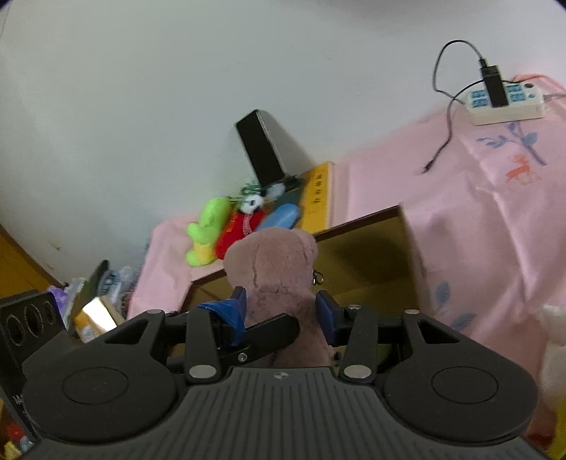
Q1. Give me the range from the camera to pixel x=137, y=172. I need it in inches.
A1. 27.5 inches

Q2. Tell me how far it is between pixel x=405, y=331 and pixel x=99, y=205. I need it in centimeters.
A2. 107.1 centimeters

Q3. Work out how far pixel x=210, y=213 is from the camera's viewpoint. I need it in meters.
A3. 0.631 meters

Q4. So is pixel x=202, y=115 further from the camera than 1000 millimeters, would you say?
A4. no

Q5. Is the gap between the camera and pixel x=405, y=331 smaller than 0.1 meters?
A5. yes

